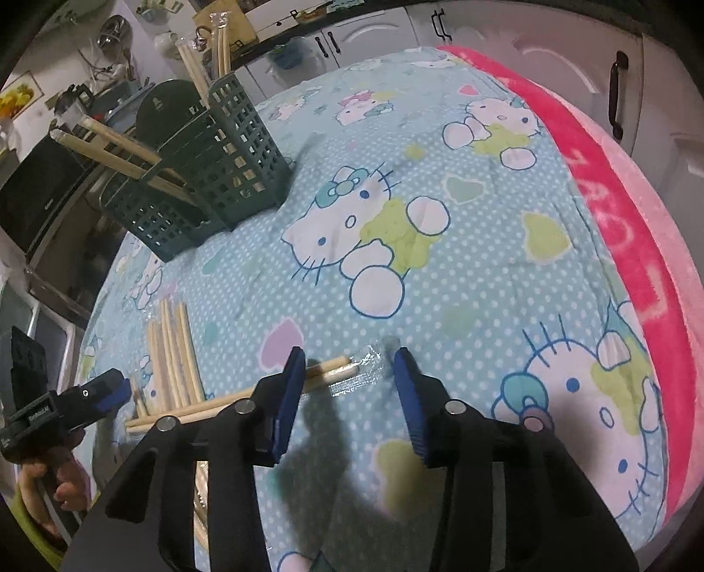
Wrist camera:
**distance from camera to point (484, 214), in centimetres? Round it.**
Its depth is about 14 cm.

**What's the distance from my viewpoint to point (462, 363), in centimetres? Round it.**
About 11 cm.

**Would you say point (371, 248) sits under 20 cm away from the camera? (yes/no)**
Yes

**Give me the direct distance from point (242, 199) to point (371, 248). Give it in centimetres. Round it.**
Roughly 13 cm.

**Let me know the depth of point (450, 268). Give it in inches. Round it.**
I'd say 5 in.

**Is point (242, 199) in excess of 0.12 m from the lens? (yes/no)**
Yes

